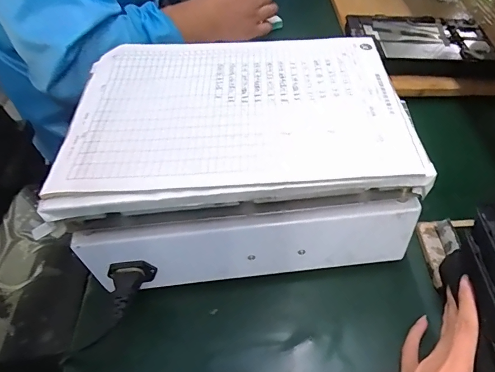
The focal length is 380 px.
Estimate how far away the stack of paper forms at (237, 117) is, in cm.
34.9
